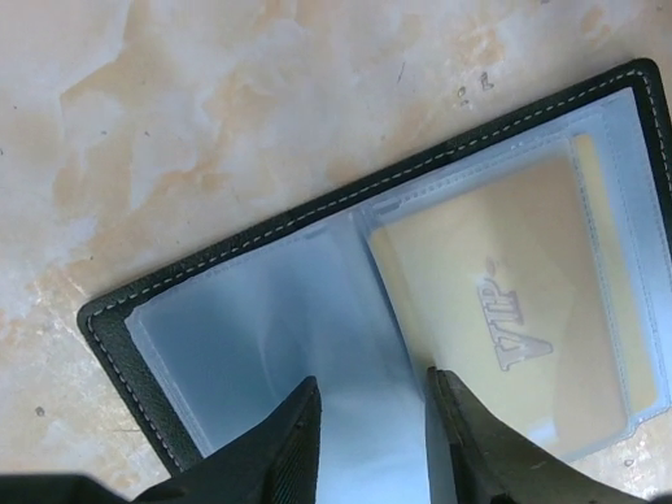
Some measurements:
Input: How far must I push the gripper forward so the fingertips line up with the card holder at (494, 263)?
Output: ~2.3 centimetres
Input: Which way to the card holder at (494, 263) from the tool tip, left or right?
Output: right
